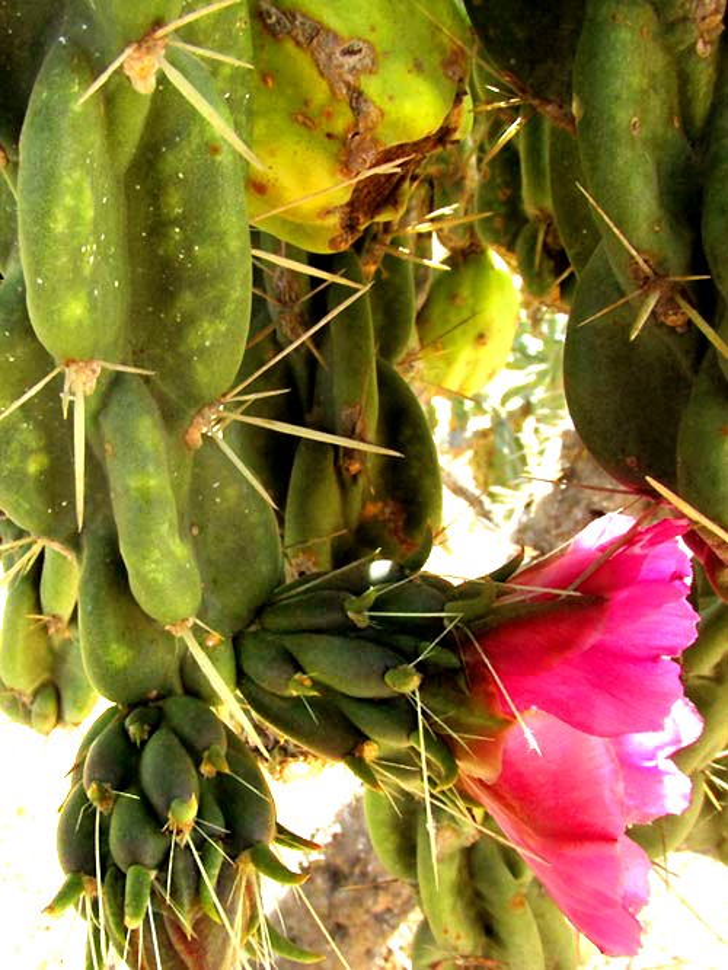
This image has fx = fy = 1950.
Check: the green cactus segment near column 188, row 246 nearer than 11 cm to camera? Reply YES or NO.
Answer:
NO
